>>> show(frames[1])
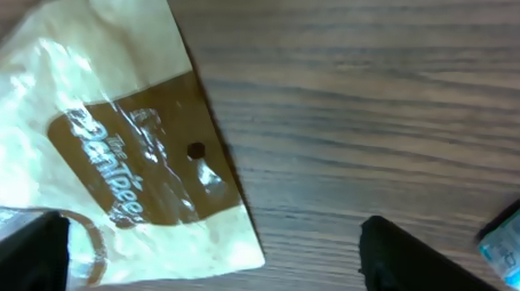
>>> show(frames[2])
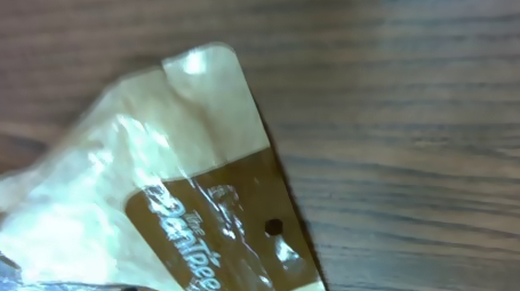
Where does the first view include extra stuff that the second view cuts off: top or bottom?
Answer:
Bottom
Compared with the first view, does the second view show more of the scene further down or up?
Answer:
Up
